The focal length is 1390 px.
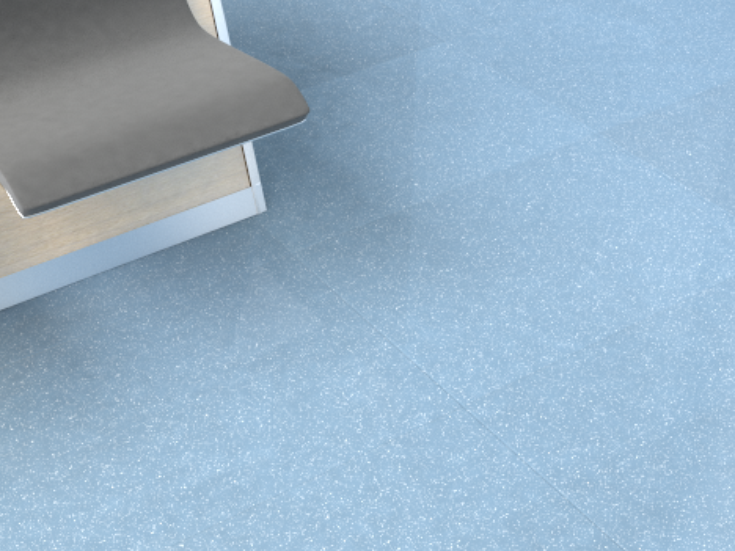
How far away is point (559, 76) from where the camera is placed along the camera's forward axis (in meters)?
3.05

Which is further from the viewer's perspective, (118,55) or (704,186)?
(704,186)

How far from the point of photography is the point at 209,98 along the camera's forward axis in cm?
214

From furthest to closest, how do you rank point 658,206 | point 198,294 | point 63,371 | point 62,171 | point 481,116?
point 481,116 → point 658,206 → point 198,294 → point 63,371 → point 62,171

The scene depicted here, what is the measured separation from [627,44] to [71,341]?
5.00ft

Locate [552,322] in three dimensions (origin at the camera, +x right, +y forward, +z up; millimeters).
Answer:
(308, 2368, -78)

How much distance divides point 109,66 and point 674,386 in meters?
1.05

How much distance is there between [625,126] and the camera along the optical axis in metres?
2.89

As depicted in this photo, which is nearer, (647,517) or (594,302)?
(647,517)

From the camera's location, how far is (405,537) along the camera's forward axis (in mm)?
1975

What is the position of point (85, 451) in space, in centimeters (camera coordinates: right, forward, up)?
(-43, 209, -27)

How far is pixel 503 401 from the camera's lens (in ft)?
7.25

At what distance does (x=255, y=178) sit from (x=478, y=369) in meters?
0.60

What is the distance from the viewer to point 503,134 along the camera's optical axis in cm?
286

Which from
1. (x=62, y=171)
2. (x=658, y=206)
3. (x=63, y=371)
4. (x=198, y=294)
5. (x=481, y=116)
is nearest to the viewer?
(x=62, y=171)

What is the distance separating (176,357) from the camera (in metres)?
2.27

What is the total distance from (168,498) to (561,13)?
5.74ft

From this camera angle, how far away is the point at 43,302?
7.81 feet

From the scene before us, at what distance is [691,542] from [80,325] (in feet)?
3.40

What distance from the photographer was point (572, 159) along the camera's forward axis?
278 centimetres

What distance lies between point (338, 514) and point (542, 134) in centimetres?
113

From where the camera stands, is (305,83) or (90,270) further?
(305,83)

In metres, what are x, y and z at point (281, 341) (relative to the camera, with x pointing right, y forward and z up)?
(-0.14, 2.31, -0.11)
